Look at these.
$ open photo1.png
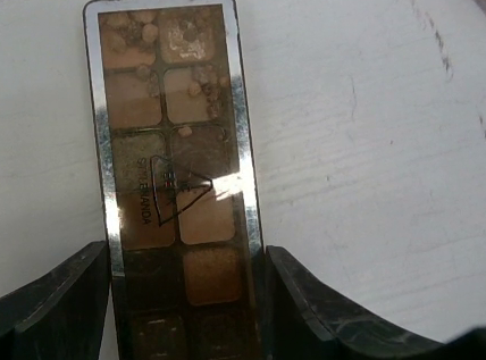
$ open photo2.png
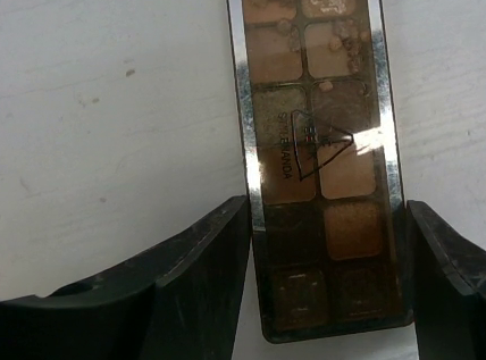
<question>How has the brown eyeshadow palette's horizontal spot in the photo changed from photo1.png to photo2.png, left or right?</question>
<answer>right</answer>
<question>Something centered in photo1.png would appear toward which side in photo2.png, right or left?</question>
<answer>right</answer>
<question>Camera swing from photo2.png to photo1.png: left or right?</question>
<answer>right</answer>
